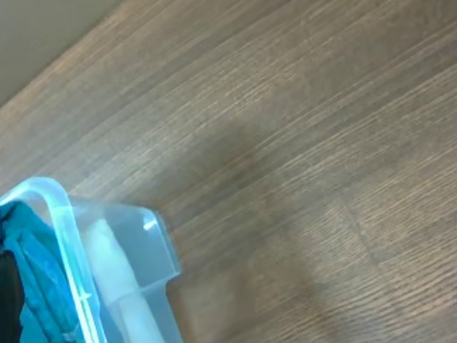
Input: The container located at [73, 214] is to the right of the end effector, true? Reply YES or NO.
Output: NO
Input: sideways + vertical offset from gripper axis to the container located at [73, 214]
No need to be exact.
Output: 5 inches left; 5 inches down
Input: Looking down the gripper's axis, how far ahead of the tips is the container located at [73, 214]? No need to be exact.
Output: 7 inches
